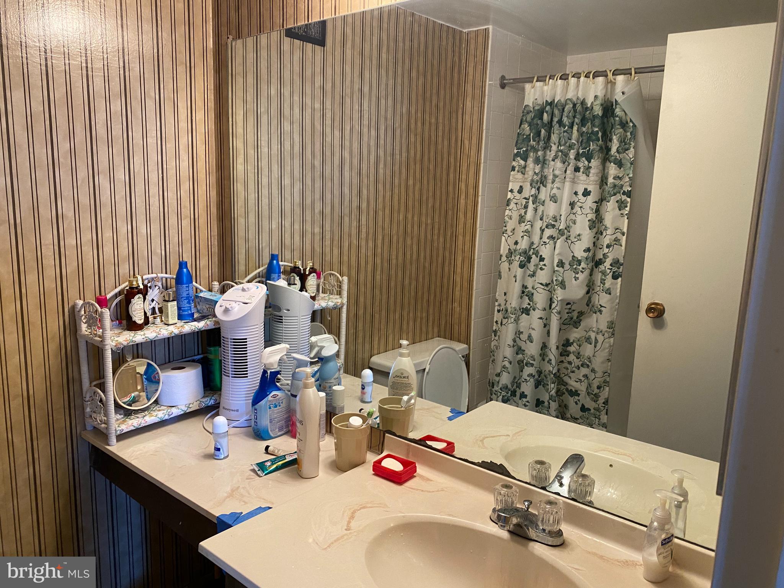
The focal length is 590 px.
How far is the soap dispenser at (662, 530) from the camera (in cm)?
109.8
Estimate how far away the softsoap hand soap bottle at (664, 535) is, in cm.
109.8
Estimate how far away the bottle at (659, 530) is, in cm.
109.8
